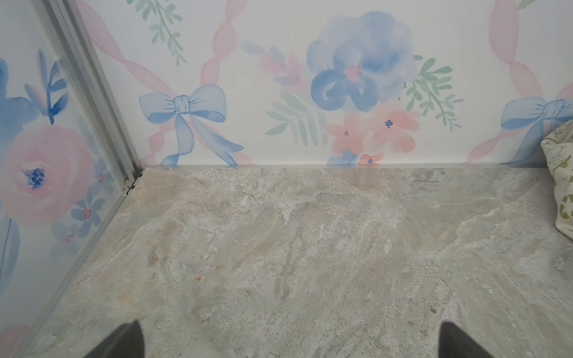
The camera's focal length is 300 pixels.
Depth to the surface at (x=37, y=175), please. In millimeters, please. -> Roughly 388 mm.
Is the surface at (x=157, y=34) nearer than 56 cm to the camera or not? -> yes
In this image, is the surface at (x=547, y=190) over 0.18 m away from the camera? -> yes
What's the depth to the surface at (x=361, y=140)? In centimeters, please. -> 49.9 cm from the camera.
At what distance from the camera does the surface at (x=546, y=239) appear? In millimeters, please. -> Approximately 376 mm.
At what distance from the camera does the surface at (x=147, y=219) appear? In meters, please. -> Close to 0.435 m.
